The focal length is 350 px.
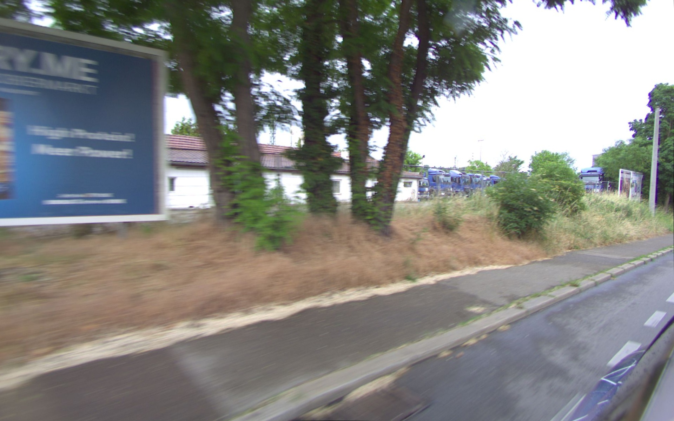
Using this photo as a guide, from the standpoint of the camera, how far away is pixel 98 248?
16.5ft

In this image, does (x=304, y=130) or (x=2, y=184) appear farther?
(x=304, y=130)

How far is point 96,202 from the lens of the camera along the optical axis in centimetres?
557

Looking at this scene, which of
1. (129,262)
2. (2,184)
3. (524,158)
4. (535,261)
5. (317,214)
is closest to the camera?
(129,262)

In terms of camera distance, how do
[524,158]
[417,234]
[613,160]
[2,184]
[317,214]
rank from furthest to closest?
[524,158], [613,160], [417,234], [317,214], [2,184]

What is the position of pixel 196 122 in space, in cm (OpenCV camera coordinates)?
(-218, -130, 558)

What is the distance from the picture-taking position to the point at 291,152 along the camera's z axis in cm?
770

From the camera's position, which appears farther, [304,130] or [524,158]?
[524,158]

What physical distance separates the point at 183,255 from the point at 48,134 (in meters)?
2.75

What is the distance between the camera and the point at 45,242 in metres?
5.35

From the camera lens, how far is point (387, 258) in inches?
261

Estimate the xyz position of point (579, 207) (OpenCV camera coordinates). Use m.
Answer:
(11.97, 0.06, 16.87)

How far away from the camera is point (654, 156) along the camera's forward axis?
31.3 metres

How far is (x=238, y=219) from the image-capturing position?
19.1ft

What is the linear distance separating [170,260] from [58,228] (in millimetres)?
3159

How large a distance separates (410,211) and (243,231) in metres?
7.33

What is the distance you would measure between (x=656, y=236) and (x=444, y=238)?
60.8 feet

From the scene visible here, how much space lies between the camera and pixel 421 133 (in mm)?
7821

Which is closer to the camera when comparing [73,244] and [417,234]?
[73,244]

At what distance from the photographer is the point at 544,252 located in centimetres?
1006

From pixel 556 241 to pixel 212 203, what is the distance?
1056cm

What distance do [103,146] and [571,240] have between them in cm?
1384

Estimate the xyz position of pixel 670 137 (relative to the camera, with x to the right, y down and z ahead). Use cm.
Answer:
(3123, -617, 3217)
